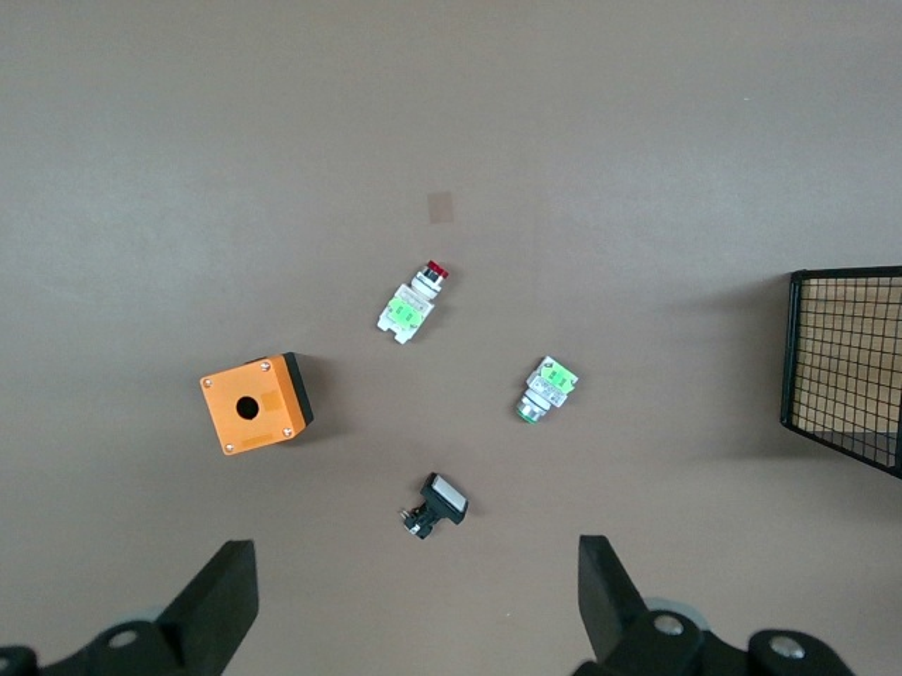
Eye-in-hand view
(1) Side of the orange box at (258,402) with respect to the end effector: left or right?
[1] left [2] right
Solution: [1] left
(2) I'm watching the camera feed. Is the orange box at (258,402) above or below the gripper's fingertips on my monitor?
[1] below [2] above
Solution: [2] above
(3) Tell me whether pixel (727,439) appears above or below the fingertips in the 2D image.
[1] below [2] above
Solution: [2] above
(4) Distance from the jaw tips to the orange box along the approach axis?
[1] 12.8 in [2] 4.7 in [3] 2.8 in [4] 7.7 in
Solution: [1] 12.8 in
